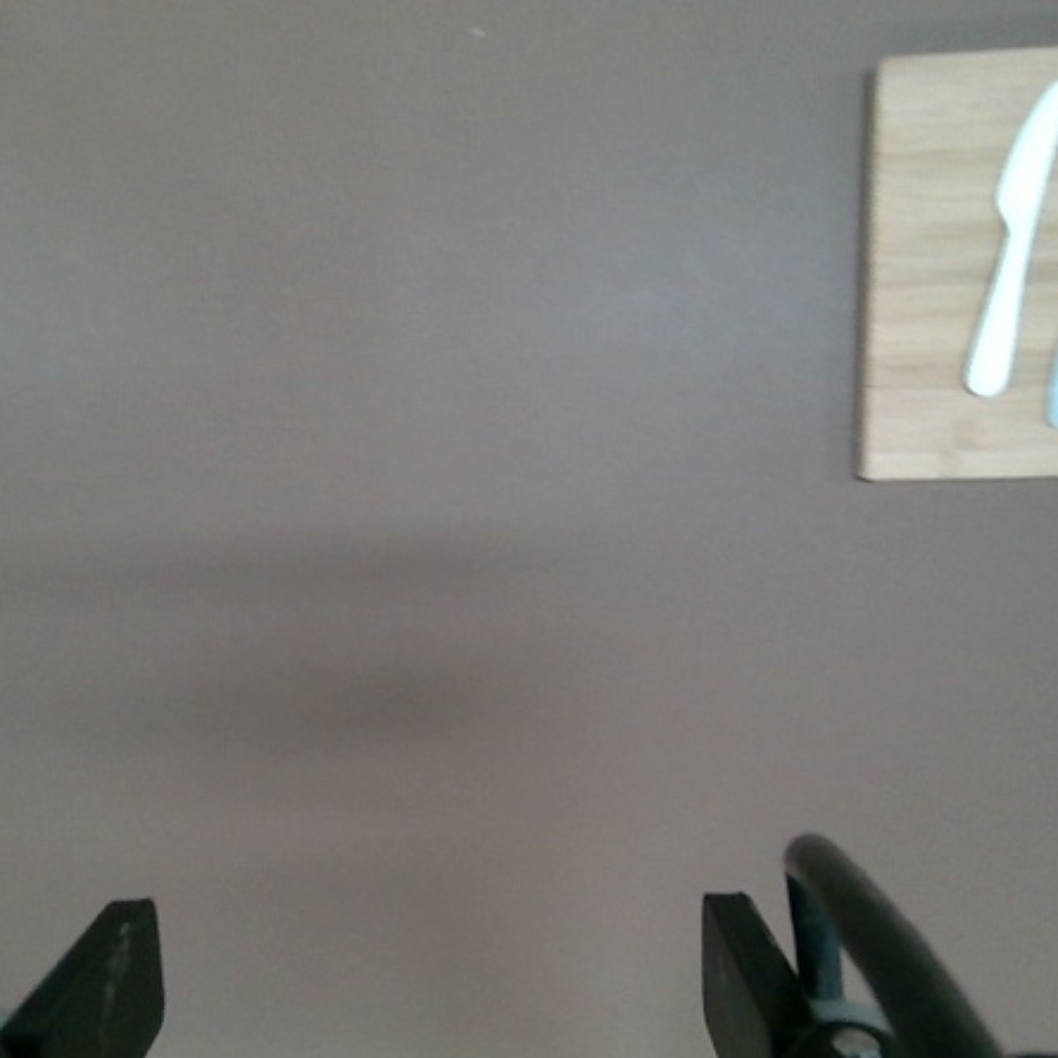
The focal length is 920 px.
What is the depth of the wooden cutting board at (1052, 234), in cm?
51.8
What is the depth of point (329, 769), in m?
0.628
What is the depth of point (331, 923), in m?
0.649
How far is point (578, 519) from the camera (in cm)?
58.6
